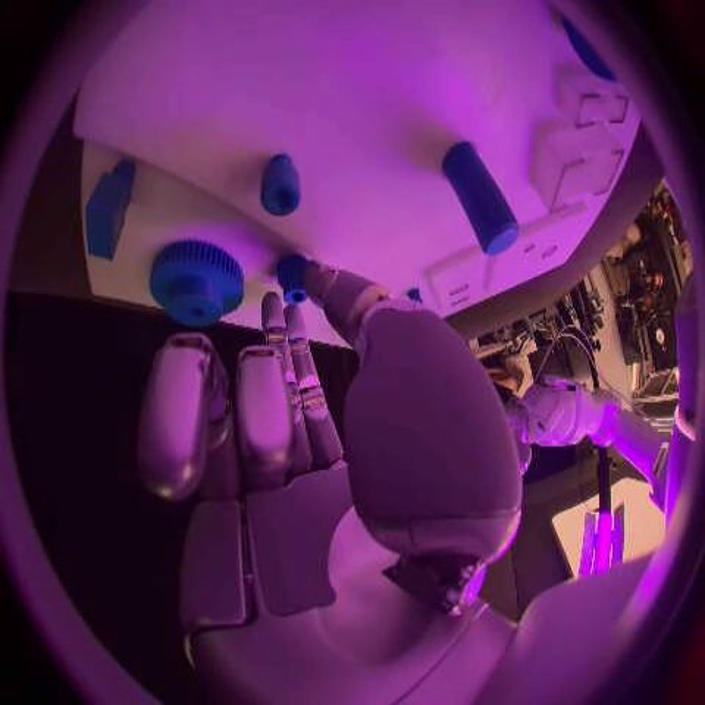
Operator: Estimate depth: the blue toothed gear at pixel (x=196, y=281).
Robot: About 8.7 centimetres
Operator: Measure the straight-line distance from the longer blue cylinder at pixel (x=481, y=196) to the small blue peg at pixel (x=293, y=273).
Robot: About 10.0 centimetres
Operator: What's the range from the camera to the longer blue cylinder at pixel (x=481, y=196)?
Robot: About 5.4 centimetres
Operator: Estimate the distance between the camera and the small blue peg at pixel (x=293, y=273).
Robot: About 11.3 centimetres
